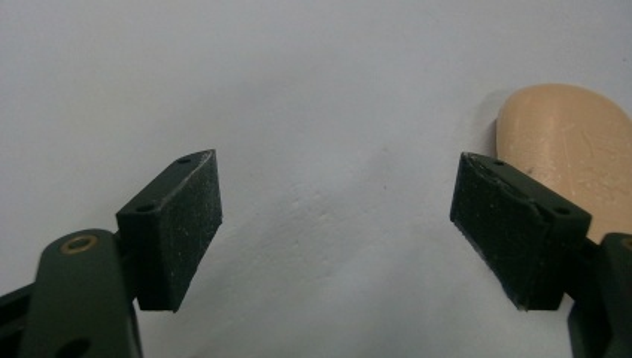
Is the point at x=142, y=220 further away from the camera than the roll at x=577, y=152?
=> No.
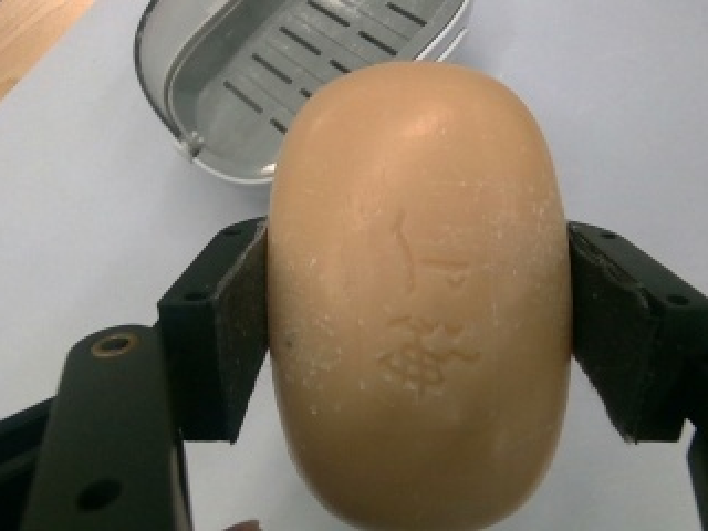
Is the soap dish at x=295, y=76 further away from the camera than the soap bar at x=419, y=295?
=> Yes.
